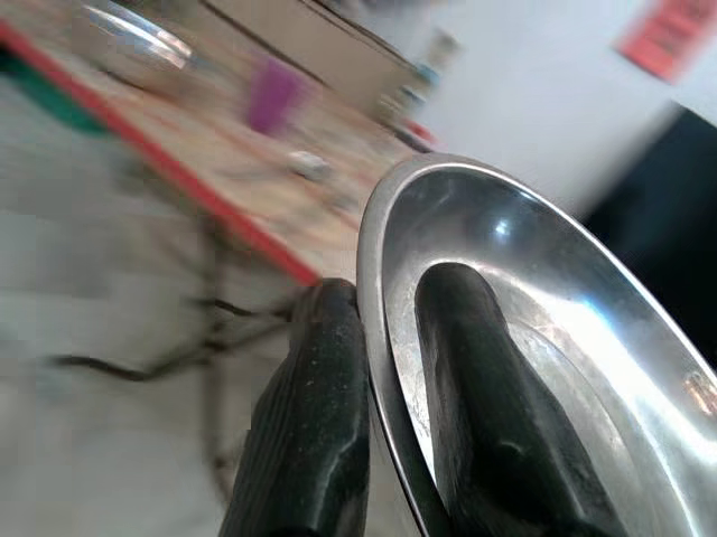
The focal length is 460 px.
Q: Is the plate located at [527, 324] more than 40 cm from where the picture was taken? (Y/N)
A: N.
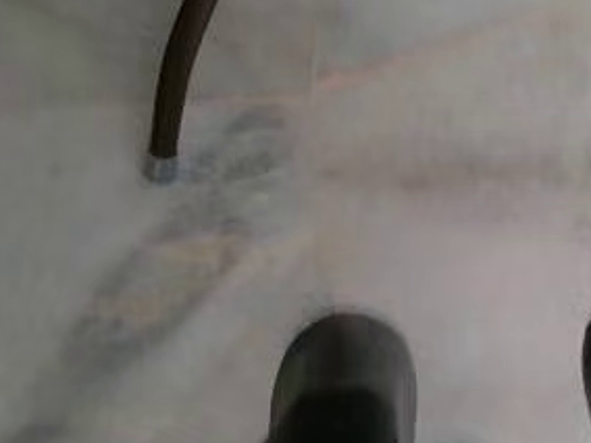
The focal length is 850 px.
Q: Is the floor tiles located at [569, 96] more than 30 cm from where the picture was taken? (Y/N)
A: Y.
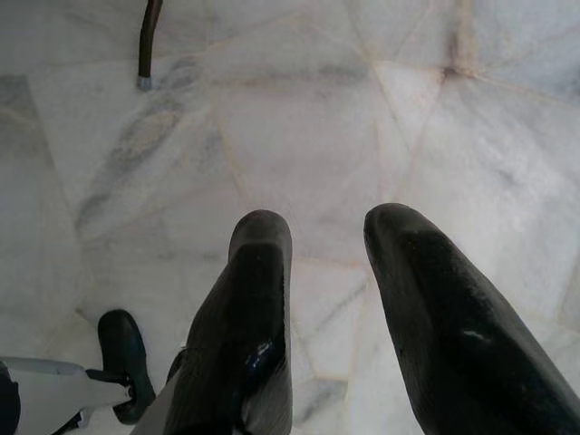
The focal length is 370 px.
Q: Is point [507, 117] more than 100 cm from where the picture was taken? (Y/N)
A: N.
